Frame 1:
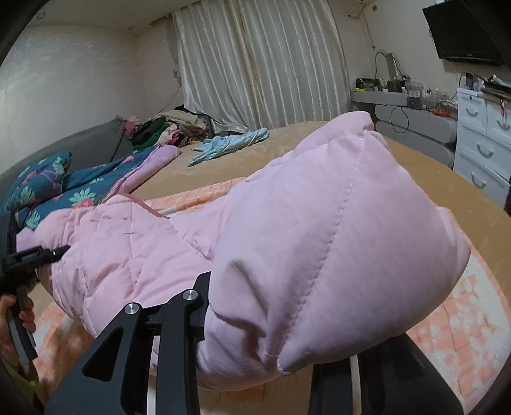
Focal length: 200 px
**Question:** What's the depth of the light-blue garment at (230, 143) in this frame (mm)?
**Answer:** About 1063 mm

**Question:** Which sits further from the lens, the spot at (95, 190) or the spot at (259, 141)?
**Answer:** The spot at (259, 141)

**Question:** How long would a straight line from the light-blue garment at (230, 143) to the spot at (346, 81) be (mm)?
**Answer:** About 2162 mm

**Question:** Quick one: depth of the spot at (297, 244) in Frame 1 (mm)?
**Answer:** About 56 mm

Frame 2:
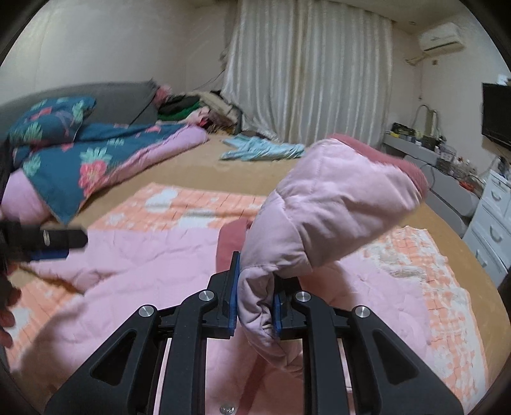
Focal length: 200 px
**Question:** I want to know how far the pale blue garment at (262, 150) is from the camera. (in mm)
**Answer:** About 1025 mm

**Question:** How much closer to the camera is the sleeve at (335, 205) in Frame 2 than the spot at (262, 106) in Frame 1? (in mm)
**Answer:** 2273 mm

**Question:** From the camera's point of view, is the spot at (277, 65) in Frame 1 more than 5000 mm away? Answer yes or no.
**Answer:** No

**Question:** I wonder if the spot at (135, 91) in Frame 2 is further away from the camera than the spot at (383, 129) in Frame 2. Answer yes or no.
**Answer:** No

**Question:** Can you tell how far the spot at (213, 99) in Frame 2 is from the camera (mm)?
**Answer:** About 1966 mm

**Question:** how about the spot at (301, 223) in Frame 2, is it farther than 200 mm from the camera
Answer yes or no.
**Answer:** No

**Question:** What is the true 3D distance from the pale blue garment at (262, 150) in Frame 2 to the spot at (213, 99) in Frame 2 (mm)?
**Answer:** About 1432 mm

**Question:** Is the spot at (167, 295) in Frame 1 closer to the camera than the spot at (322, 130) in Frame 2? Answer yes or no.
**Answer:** Yes

